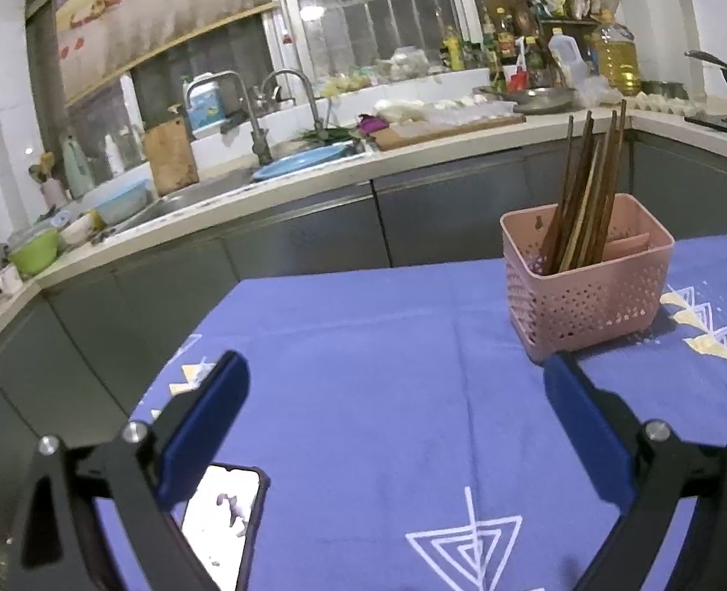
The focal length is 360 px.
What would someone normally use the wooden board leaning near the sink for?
It is normally used for cutting and chopping food.
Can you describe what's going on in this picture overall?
This is a kitchen seen from behind two gripper fingers, with a table covered in a blue cloth in front. A phone and a pink basket of chopsticks sit on the table. Behind it, a counter with a sink holds bowls, bottles and food under a row of windows.
Let me know the depth of the pink perforated basket @ [594, 292]. In mm, please. Just the number.
268
100 millimetres — is the phone @ [220, 520] closer than that to the camera?
no
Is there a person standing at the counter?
No, nobody is there.
